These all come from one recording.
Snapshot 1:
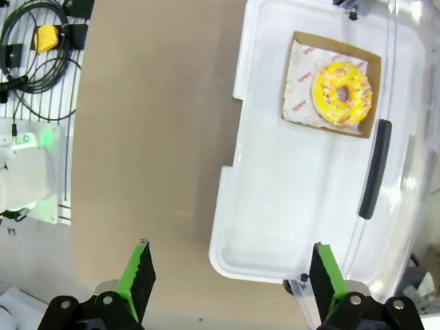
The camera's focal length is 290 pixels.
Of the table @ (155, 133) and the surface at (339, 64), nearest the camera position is the surface at (339, 64).
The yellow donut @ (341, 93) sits 388 mm from the camera.
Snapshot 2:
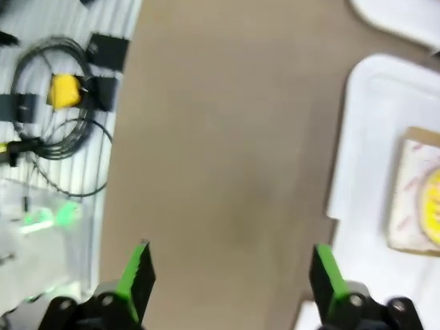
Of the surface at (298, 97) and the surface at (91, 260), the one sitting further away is the surface at (91, 260).
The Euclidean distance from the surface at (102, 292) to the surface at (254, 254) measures 238 mm.
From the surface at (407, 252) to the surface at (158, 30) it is 382 mm.
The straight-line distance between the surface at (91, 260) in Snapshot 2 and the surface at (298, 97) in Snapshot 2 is 459 mm.
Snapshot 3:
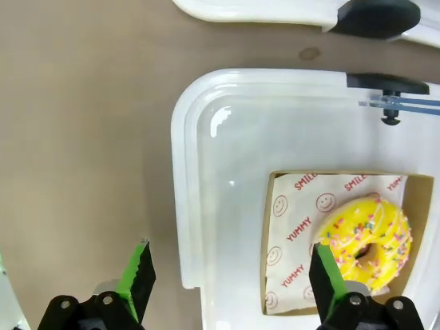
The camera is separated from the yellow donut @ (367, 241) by 206 mm.
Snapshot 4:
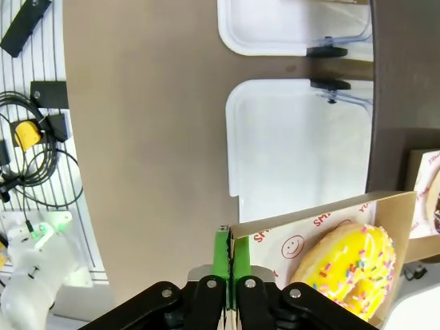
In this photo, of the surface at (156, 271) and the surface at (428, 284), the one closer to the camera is the surface at (156, 271).
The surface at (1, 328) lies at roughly 343 mm from the camera.
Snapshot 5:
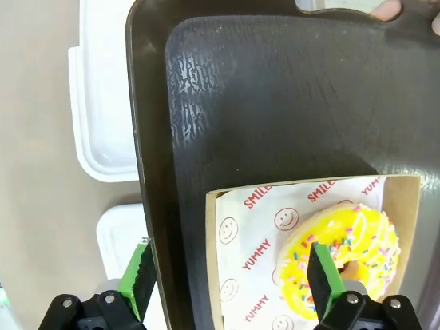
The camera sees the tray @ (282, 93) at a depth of 182 mm.
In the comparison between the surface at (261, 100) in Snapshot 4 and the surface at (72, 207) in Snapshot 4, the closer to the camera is the surface at (261, 100) in Snapshot 4.
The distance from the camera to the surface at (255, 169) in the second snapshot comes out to 308 mm.
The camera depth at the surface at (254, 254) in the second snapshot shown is 312 mm.
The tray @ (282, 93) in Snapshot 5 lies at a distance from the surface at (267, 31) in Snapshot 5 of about 42 mm.
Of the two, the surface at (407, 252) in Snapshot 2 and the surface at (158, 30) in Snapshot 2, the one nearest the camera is the surface at (407, 252) in Snapshot 2.
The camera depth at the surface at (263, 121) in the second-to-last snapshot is 444 mm.
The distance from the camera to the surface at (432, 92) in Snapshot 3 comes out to 191 mm.
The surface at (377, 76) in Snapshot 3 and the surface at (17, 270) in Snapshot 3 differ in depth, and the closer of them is the surface at (377, 76) in Snapshot 3.
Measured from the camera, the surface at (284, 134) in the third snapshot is 224 mm away.
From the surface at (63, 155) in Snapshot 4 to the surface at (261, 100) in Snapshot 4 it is 454 mm.
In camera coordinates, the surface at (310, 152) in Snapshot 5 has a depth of 191 mm.
